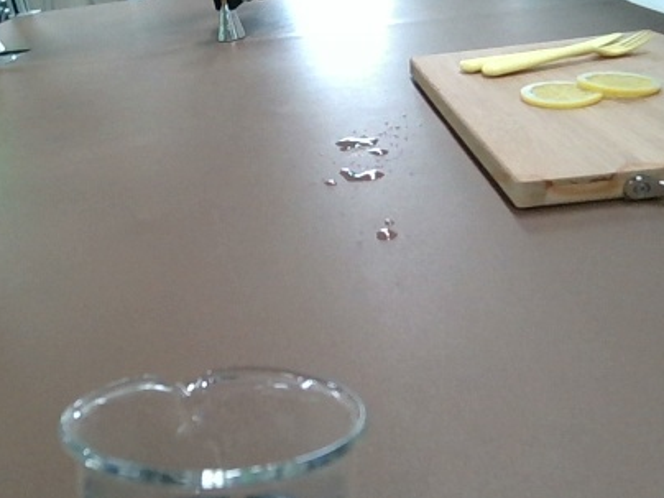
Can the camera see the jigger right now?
yes
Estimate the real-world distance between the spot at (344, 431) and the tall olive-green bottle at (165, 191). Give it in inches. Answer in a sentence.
I can't tell, because I don't see any tall olive-green bottle.
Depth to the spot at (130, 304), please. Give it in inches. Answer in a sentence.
The spot at (130, 304) sits about 12.6 inches away.
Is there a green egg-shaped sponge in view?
no
